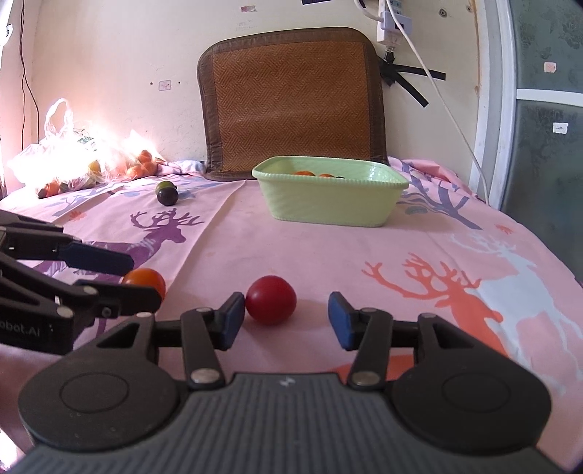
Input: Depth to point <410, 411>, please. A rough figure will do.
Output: 4 centimetres
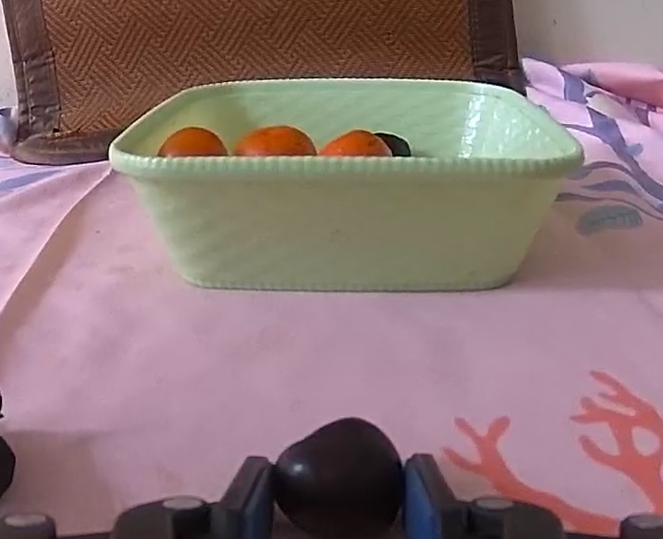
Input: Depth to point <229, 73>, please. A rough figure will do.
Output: 53 centimetres
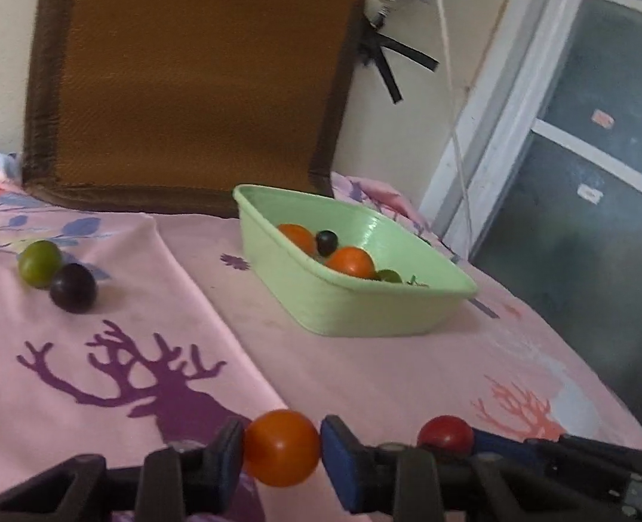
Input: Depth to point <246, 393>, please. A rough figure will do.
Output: 22 centimetres
